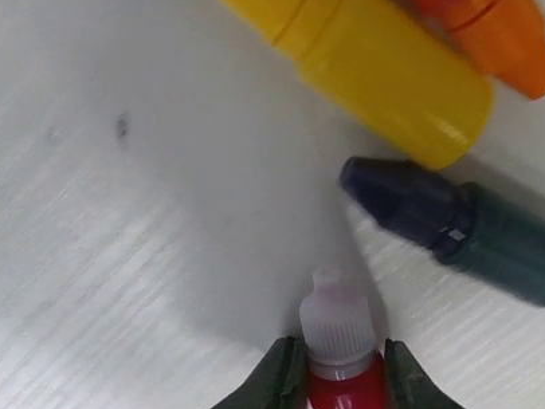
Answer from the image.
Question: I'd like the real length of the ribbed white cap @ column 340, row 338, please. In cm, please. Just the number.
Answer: 2.7

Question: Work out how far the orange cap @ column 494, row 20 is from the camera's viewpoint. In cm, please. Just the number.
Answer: 10.3

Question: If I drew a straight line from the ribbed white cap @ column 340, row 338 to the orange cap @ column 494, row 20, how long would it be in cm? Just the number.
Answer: 7.3

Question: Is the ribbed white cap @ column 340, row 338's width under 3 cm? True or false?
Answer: True.

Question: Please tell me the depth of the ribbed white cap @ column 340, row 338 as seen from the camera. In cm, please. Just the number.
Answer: 13.5

